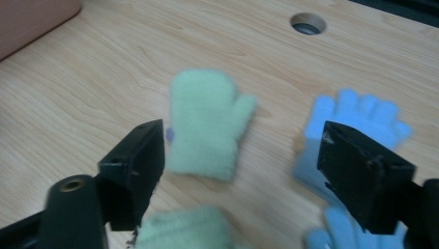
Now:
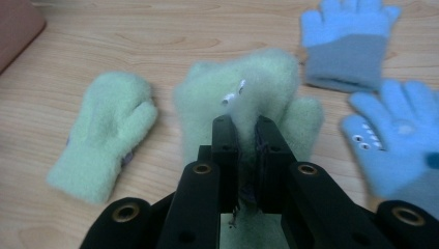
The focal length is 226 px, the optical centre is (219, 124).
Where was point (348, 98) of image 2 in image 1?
[325, 208]
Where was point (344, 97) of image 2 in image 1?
[321, 203]
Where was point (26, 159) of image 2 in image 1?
[12, 149]
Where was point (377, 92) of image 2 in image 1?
hidden
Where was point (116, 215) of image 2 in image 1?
on the gripper
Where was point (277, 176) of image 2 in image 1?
on the gripper
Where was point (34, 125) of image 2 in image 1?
[32, 115]
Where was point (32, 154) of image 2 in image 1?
[20, 146]
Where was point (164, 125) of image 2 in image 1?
hidden
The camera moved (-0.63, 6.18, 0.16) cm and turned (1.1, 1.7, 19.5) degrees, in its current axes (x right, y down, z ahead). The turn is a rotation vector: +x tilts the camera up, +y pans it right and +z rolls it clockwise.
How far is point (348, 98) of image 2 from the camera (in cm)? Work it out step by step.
Match in image 1: (325, 208)
Lens distortion: small
Corrected for the turn = (325, 208) rotated by (-1.1, -1.7, -19.5) degrees = (340, 173)
Parallax in y = 173 − 98 = 75 px
Pixels from centre = 173 − 124 = 49 px
Depth = (focal length × move down − pixels from centre × move ahead) / parallax = (226 × 6.18 − 49 × 0.16) / 75 = (1396.68 − 7.84) / 75 = 1388.84 / 75 = 18.5 cm
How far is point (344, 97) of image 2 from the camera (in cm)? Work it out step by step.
Match in image 1: (321, 203)
Lens distortion: small
Corrected for the turn = (321, 203) rotated by (-1.1, -1.7, -19.5) degrees = (335, 169)
Parallax in y = 169 − 97 = 72 px
Pixels from centre = 169 − 124 = 45 px
Depth = (focal length × move down − pixels from centre × move ahead) / parallax = (226 × 6.18 − 45 × 0.16) / 72 = (1396.68 − 7.2) / 72 = 1389.48 / 72 = 19.3 cm
